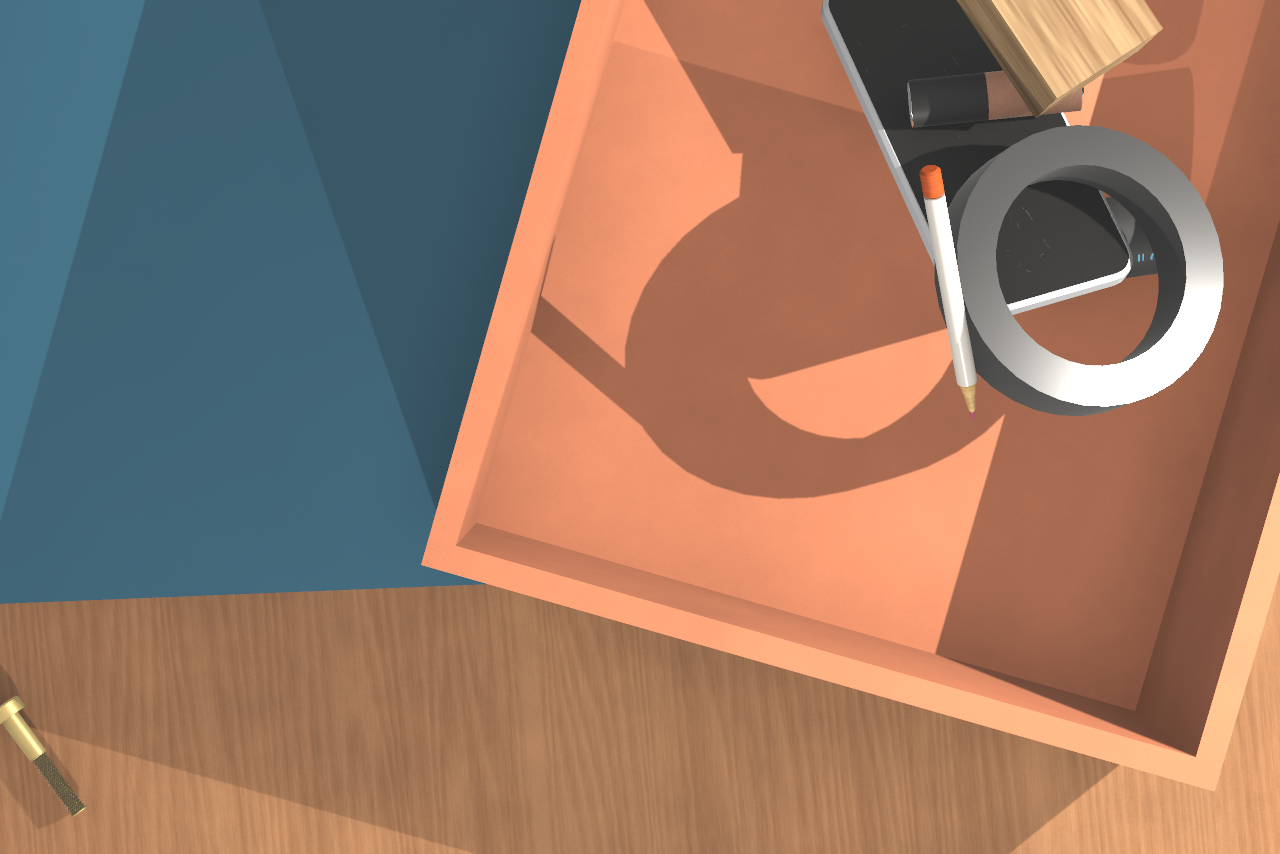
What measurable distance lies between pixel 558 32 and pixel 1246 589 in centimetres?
35.3

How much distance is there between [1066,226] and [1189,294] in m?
0.06

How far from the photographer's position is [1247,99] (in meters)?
1.06

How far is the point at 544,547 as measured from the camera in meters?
1.04

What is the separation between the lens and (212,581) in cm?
106.8

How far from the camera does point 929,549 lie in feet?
3.49

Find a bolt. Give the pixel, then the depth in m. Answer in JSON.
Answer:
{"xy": [37, 753], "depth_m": 1.060}

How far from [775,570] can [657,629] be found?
0.417ft

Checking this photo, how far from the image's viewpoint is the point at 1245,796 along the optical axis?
107.1cm

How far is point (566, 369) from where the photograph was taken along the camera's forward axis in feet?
3.48

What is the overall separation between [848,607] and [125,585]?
296 mm

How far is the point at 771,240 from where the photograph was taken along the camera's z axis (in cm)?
106.0

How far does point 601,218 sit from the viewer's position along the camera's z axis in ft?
3.48

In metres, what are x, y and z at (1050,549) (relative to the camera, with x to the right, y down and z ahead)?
(0.167, 0.050, 1.064)

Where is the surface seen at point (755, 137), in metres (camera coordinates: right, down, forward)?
(0.047, -0.117, 1.058)
